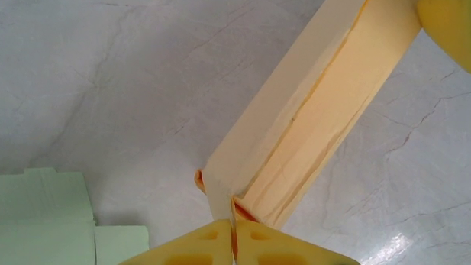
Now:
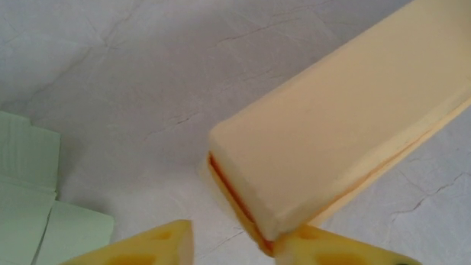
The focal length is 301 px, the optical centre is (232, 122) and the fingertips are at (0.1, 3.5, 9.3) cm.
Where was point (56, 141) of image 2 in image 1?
[80, 179]
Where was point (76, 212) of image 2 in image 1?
[115, 231]
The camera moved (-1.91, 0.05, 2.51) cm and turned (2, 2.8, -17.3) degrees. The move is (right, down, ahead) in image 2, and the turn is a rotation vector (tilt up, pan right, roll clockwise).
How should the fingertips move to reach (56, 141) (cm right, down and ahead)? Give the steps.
Match in image 1: (80, 179)
Lens distortion: small
Corrected for the turn = (80, 179) rotated by (-2, -2.8, 17.3) degrees = (48, 140)
Shift in x = 48 - 56 = -8 px, too small to triangulate
Depth by eye ≈ 16.0 cm
Right of the camera = (x - centre x) × depth / focal length = (56 - 232) × 16.0 / 301 = -9.4 cm
Down from the camera = (y - centre y) × depth / focal length = (141 - 122) × 16.0 / 301 = 1.0 cm
Offset = (right, down, depth) - fingertips = (-9.4, 1.0, 16.0) - (0.1, 3.5, 9.3) = (-9.5, -2.5, 6.7) cm
Between the fingers? no
